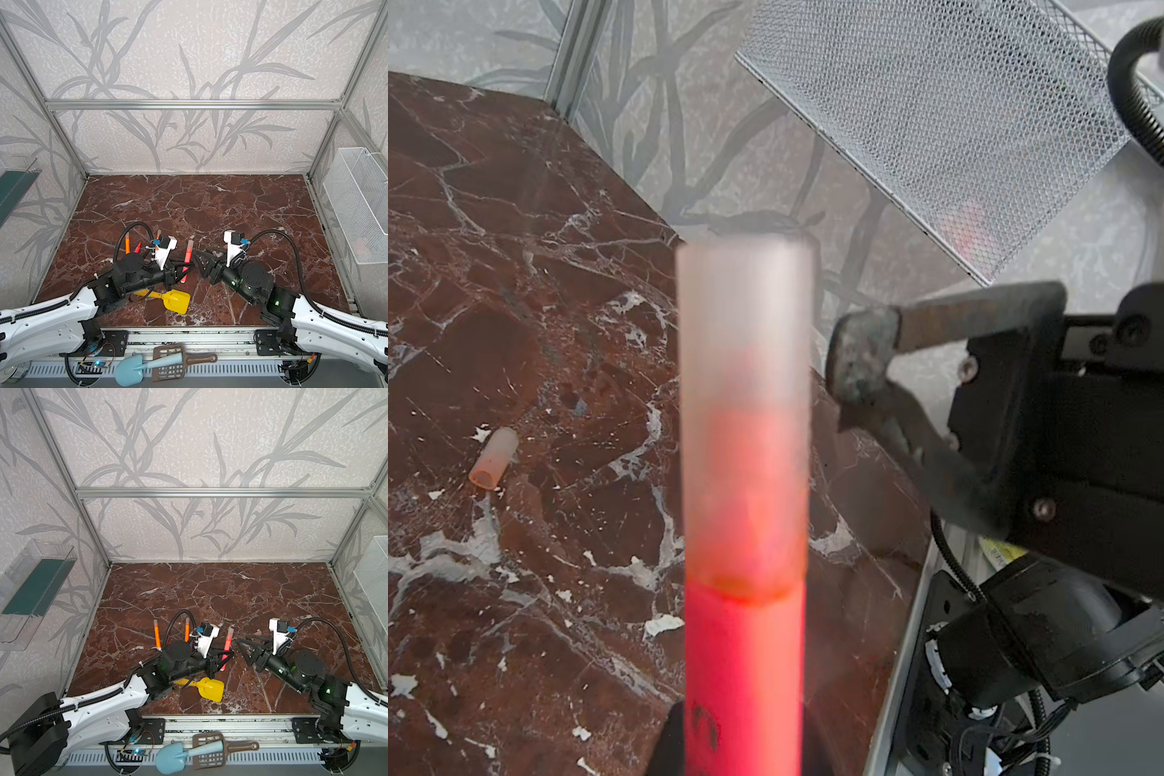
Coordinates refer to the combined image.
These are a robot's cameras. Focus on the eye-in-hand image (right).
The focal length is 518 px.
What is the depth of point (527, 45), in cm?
66.4
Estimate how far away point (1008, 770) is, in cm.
39.4
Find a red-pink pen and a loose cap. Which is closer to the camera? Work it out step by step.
Red-pink pen: pixel (743, 657), depth ≈ 5.7 cm
Loose cap: pixel (494, 467), depth ≈ 30.3 cm
Depths: 5.7 < 30.3
Closer to the camera: red-pink pen
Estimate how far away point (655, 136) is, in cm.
71.8
